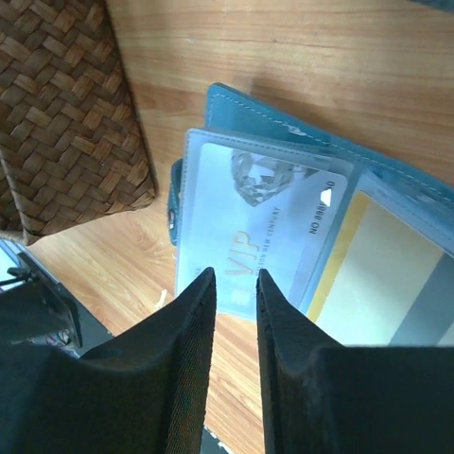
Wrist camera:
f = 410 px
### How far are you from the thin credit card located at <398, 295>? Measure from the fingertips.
5.7 centimetres

